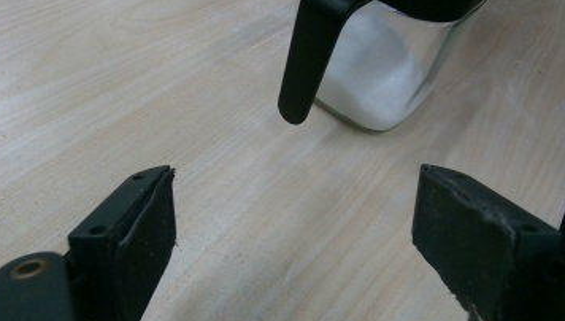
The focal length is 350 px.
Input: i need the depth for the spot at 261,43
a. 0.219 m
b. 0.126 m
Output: a.
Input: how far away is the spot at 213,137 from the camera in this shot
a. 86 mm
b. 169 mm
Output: b.
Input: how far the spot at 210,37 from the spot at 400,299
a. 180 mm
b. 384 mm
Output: a.
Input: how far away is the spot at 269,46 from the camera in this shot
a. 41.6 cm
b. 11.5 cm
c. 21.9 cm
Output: c.
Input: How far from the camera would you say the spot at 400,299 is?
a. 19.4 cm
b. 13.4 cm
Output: b.
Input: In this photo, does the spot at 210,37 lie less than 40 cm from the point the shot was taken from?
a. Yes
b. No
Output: a.
